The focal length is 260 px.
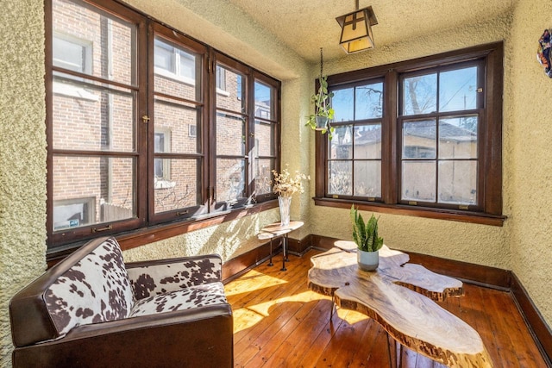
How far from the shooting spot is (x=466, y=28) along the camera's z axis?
266 centimetres

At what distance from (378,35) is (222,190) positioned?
2379mm

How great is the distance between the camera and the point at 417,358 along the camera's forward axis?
1646 mm

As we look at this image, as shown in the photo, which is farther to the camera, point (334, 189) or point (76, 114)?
point (334, 189)

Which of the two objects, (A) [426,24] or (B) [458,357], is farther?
(A) [426,24]

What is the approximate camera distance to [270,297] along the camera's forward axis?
94.4 inches

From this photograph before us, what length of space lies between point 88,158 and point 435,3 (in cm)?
305

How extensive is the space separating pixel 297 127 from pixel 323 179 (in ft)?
2.65

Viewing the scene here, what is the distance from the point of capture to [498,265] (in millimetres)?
2580

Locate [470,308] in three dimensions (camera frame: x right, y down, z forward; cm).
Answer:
(167, 106, 226)

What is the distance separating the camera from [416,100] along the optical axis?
3.02 meters

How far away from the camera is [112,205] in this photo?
1.85 meters

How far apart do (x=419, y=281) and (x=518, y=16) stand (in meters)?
2.41

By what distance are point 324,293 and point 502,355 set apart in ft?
3.92

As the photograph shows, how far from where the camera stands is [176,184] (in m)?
2.27

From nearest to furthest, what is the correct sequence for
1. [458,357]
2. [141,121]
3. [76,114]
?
[458,357] → [76,114] → [141,121]

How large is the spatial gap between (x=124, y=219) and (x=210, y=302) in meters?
0.97

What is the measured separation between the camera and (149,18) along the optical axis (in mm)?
2014

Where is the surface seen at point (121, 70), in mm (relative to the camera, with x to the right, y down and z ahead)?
(-1103, -811, 1876)

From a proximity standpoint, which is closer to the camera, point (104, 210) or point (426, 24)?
point (104, 210)

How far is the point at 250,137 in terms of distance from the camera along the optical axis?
3033 millimetres

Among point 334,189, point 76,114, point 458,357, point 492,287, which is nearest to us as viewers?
point 458,357

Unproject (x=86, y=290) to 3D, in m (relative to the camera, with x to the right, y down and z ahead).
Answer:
(-0.83, 0.46, 1.15)
